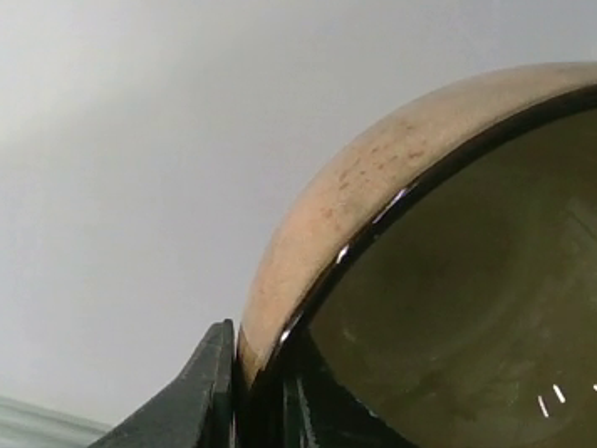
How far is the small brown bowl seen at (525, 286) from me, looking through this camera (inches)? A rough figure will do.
7

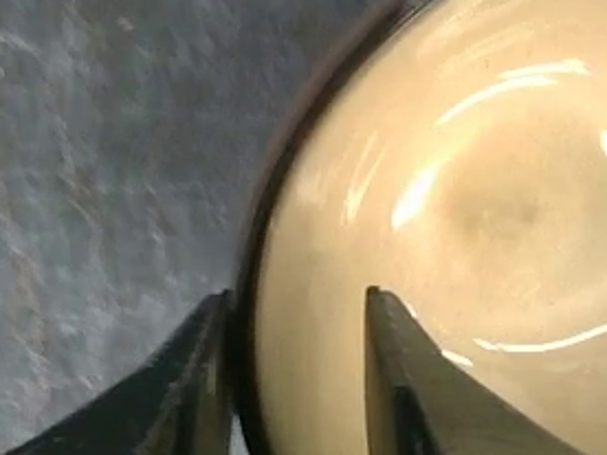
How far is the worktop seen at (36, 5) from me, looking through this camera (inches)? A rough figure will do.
7

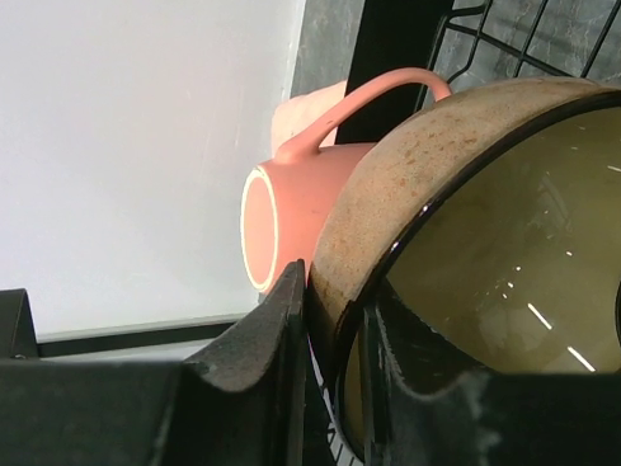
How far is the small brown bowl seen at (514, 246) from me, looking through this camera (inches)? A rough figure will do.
7

